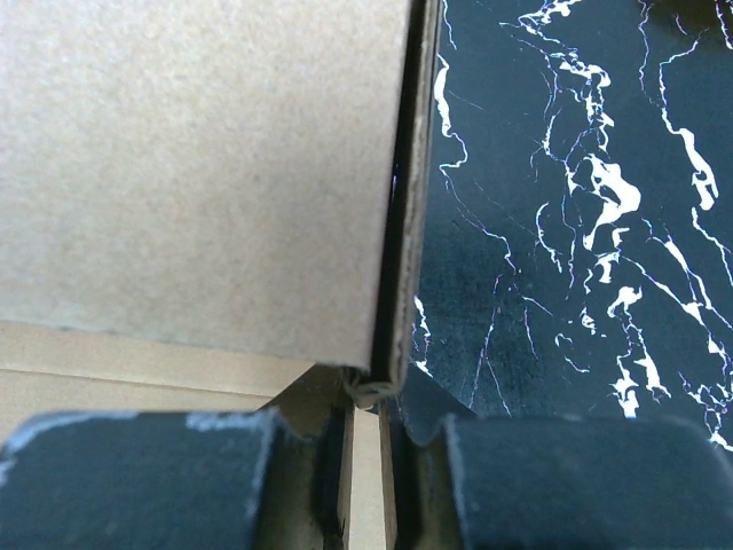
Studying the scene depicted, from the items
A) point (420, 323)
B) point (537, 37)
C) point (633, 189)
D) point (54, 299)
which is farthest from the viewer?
point (537, 37)

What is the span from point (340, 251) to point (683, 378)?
22.6 centimetres

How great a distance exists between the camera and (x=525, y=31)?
28.0cm

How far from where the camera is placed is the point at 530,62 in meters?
0.273

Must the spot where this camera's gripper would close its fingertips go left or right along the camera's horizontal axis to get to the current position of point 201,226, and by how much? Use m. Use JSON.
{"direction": "left", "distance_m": 0.023}

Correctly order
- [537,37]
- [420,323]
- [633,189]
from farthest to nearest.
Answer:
[537,37] > [633,189] > [420,323]

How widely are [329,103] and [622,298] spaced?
0.213 metres

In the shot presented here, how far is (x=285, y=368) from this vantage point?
216 millimetres

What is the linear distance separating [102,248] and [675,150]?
0.974ft

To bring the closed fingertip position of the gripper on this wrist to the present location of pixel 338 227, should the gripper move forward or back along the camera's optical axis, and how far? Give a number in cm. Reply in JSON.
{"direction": "back", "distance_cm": 8.2}

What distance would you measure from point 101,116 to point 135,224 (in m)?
0.017

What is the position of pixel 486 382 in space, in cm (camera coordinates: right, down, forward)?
(5.6, 4.9, 21.6)

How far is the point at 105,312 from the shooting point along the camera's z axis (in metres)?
0.062

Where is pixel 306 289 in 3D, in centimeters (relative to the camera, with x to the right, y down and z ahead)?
(-0.9, 0.1, 6.4)

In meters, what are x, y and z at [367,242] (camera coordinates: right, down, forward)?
(-0.001, -0.006, 0.067)

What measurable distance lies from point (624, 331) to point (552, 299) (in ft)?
0.128

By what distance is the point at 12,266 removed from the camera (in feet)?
0.202

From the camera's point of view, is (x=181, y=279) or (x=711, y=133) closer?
(x=181, y=279)

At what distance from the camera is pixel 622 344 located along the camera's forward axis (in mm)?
223

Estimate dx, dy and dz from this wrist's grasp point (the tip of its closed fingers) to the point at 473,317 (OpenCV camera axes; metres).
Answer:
(0.053, 0.000, 0.076)

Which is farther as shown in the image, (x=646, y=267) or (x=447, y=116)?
(x=447, y=116)

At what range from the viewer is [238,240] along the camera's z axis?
2.57 inches

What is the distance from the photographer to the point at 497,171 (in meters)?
0.250

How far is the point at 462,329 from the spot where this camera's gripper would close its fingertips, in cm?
8.8

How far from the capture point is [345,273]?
66 millimetres

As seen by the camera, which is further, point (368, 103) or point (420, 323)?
point (420, 323)

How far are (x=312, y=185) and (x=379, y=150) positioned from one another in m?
0.012
